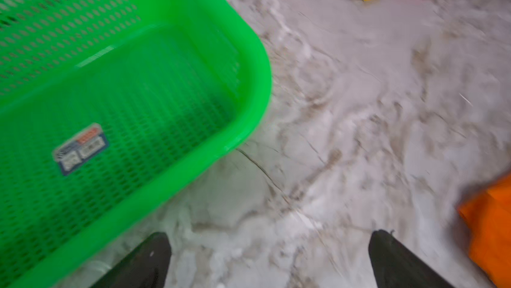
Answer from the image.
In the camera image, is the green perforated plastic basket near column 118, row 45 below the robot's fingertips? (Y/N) N
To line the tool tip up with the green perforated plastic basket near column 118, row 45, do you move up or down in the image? Up
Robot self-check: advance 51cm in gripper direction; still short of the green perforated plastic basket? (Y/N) N
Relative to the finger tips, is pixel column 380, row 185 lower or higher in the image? Higher
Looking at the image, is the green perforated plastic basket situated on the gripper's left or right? Left
